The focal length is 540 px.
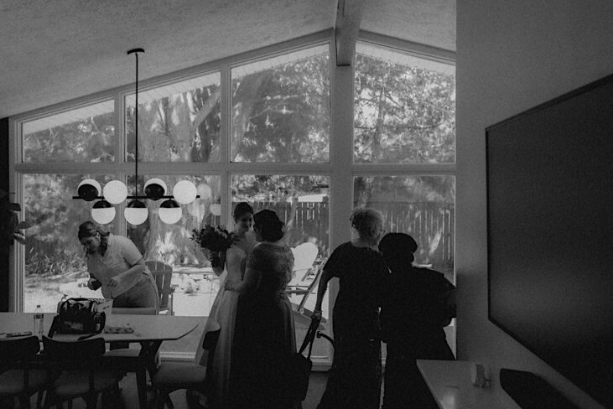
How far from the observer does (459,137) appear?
3.39 metres

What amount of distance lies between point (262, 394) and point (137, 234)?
108 inches

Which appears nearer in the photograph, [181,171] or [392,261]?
[392,261]

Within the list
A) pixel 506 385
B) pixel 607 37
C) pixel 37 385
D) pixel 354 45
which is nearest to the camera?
pixel 607 37

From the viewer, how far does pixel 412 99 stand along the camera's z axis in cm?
596

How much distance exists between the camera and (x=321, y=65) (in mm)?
6077

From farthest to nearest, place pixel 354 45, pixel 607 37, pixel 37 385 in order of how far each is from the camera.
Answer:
pixel 354 45, pixel 37 385, pixel 607 37

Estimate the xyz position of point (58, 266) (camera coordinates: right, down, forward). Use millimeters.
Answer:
(-2880, 724, 6053)

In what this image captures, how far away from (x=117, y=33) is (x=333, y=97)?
2525 millimetres

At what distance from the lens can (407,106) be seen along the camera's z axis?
596 cm

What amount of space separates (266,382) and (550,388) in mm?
2421

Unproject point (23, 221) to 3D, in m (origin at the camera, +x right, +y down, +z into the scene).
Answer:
(-3.14, 0.19, 5.77)

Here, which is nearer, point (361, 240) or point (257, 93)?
point (361, 240)

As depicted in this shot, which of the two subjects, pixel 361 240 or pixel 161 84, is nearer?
pixel 361 240

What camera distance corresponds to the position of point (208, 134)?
19.9ft

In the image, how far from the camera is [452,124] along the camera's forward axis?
593cm

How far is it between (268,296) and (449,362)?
1.49m

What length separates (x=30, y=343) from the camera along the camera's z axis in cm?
365

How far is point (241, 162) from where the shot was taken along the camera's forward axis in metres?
5.99

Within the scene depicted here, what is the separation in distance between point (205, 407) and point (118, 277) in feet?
4.57

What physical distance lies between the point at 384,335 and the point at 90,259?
118 inches

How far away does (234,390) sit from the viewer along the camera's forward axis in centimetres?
409

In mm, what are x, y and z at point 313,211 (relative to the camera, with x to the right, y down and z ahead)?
(68, 77, 5999)
